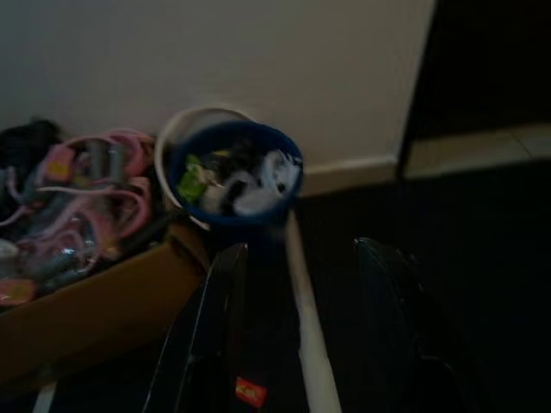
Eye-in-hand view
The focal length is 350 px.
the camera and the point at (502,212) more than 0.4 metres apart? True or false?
True
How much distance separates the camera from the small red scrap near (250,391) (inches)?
29.3 inches
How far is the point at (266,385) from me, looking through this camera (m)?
0.749 metres
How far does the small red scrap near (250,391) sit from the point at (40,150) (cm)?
69.0 centimetres
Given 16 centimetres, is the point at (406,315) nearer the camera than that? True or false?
True
